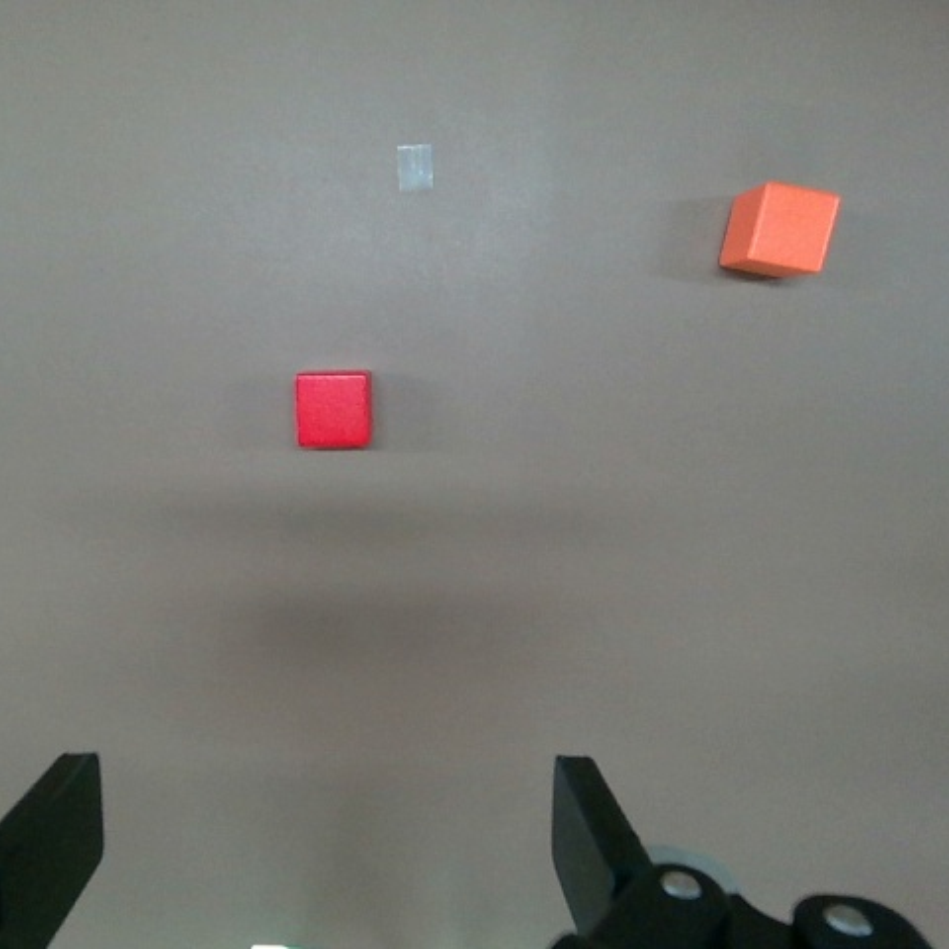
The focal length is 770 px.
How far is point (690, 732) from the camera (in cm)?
60.9
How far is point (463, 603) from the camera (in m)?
0.592
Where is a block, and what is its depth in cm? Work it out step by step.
Pixel: (777, 236)
Opposite edges: (729, 220), (828, 240)
Apparent size = sqrt((828 - 729)^2 + (240 - 220)^2) = 101 px
Physical size: about 6.2 cm
Distance from the camera = focal length * physical size / apparent size = 770 * 6.2 / 101 = 47.3 cm
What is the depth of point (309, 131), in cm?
52.6
